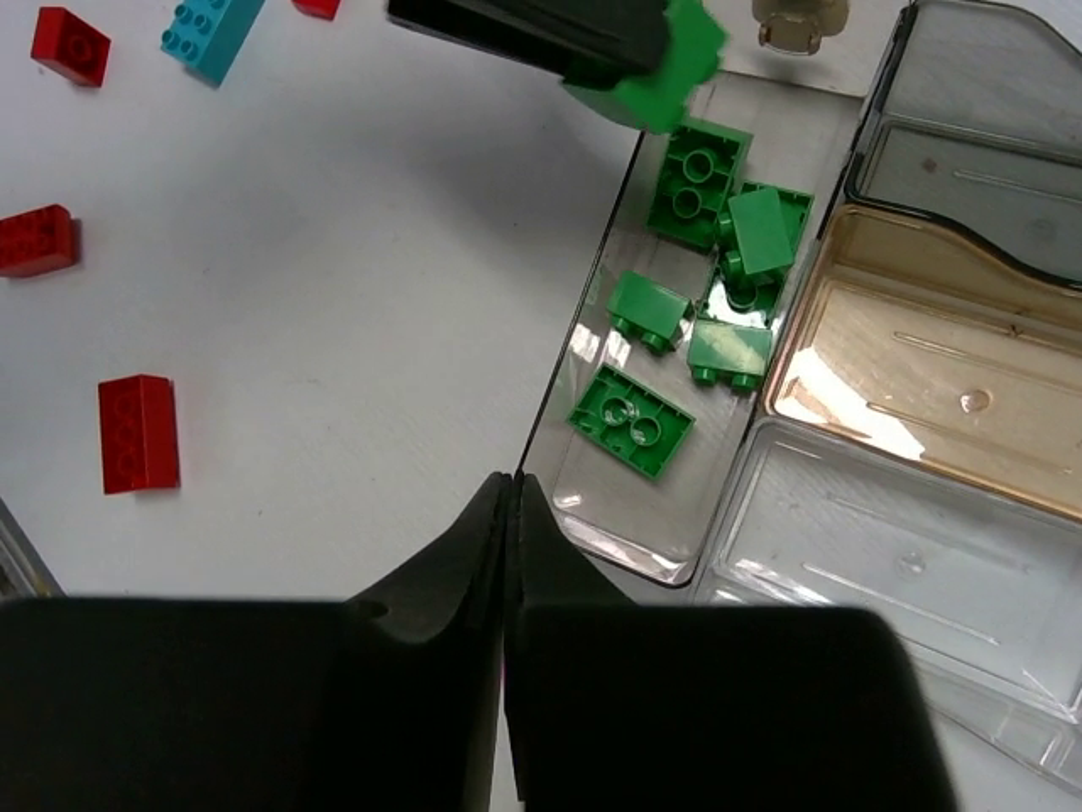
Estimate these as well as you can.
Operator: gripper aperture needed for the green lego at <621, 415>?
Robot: 32 mm
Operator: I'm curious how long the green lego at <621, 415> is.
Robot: 48 mm
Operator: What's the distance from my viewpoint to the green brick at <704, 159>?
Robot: 290 mm
